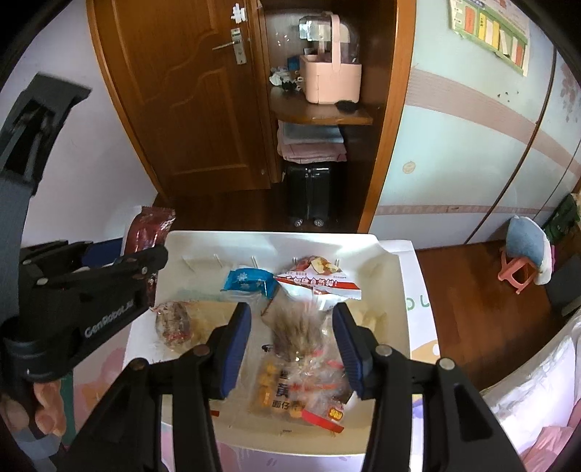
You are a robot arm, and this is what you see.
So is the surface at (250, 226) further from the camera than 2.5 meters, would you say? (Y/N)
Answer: N
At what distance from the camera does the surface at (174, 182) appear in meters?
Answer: Roughly 1.34 meters.
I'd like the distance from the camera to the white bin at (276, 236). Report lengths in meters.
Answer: Roughly 0.27 meters from the viewpoint.
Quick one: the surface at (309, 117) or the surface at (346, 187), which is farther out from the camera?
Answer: Looks like the surface at (346, 187).
